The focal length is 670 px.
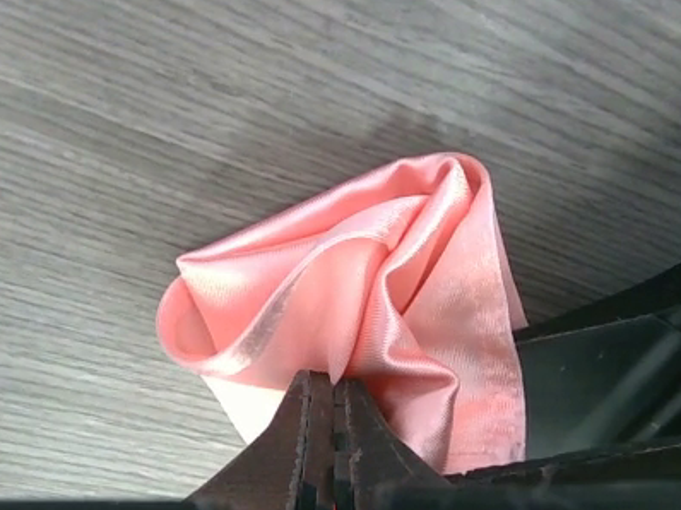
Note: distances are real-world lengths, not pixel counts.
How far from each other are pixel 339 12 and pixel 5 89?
66 mm

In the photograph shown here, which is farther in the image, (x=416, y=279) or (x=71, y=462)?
(x=71, y=462)

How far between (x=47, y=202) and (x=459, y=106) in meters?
0.09

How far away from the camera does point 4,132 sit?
134 millimetres

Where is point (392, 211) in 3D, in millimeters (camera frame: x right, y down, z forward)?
(11, -9, 145)

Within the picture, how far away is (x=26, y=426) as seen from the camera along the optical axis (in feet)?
0.53

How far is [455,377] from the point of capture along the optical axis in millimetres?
148

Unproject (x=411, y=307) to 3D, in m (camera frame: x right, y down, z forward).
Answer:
(0.016, 0.012, 0.148)

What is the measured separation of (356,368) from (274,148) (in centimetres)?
5.1

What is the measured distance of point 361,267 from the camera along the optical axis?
14.3 cm

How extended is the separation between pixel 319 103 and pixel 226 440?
0.299 ft

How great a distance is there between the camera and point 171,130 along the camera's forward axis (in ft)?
0.46

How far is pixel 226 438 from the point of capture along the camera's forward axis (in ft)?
0.58

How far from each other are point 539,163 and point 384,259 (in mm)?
48

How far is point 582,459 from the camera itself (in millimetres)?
113

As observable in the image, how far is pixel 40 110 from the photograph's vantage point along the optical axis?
134 millimetres

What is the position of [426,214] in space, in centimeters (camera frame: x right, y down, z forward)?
(1.8, -0.8, 14.5)

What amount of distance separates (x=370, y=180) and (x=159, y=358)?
0.07 m

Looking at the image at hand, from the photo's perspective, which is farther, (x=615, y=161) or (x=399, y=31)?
(x=615, y=161)

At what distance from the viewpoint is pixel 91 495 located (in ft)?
0.57
